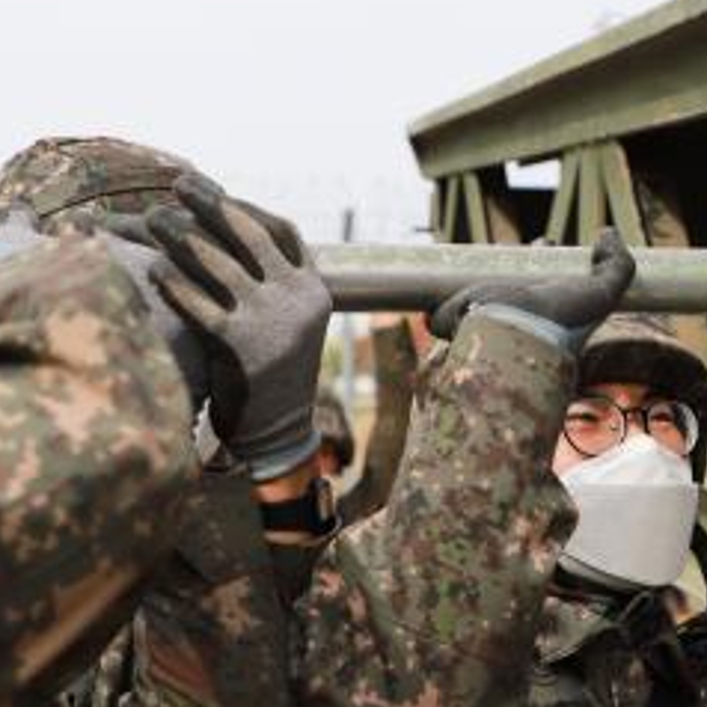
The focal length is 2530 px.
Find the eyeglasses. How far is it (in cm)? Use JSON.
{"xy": [616, 423], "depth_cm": 268.5}
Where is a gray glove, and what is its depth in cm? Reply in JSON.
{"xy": [248, 322], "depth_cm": 205.2}
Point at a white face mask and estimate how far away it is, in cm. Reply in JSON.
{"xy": [631, 515], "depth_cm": 260.6}
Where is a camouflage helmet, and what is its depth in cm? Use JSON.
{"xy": [84, 176], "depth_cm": 233.1}
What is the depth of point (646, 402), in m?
2.710
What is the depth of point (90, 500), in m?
1.732
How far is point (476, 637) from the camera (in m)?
2.122
